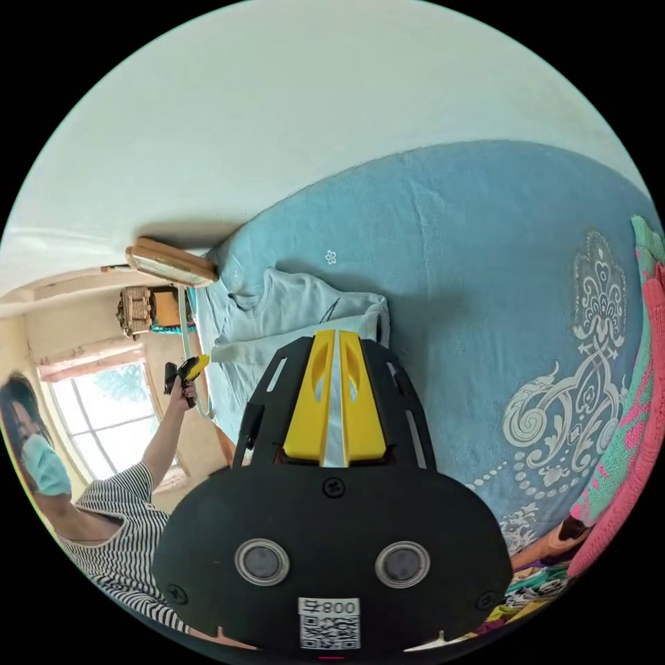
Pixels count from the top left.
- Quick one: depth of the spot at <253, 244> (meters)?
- Around 0.620 meters.
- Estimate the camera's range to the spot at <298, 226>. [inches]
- The depth is 18.3 inches.
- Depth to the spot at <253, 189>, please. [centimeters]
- 42.9 centimeters from the camera.
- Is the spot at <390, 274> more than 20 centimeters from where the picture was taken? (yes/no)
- Yes.
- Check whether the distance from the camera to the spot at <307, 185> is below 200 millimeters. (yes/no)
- No.
